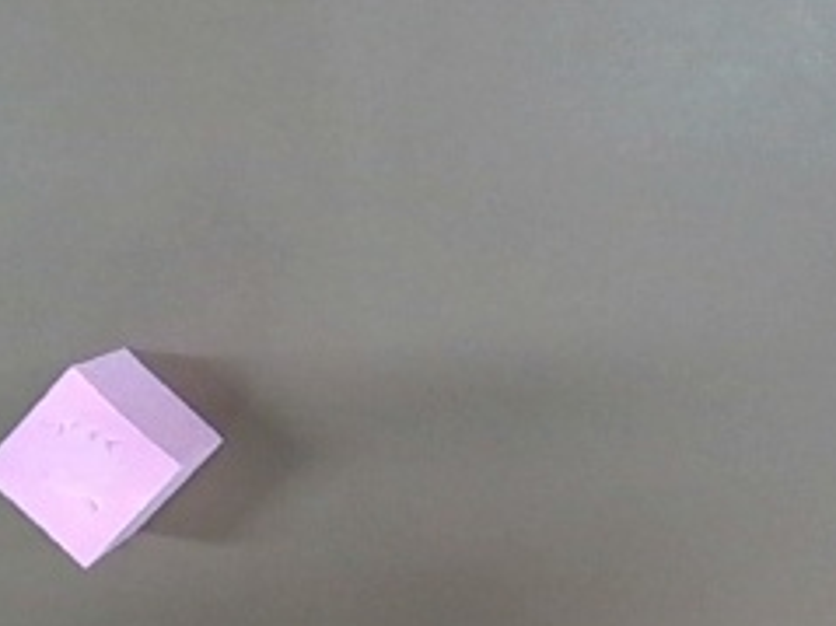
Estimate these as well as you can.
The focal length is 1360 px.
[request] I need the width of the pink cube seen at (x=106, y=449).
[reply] Maybe 77 mm.
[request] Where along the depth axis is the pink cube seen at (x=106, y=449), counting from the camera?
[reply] About 551 mm from the camera.
